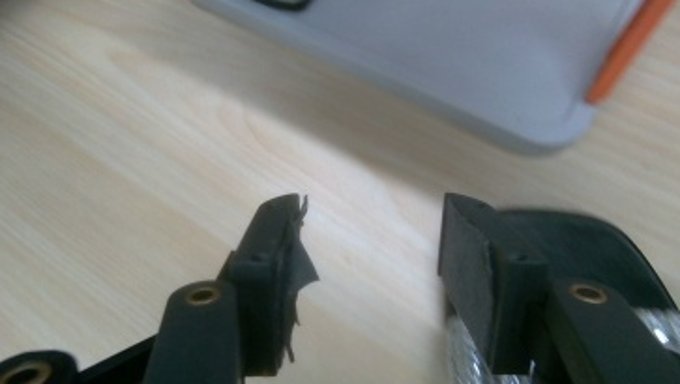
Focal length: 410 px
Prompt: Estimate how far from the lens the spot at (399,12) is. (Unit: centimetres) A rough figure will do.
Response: 21 centimetres

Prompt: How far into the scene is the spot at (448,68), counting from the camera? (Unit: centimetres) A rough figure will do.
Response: 20 centimetres

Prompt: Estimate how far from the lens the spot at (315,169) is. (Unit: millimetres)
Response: 195 millimetres

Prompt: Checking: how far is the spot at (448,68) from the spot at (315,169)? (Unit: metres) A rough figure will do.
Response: 0.08 metres

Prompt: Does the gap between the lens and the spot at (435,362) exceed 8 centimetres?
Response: yes

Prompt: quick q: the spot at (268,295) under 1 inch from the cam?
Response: no

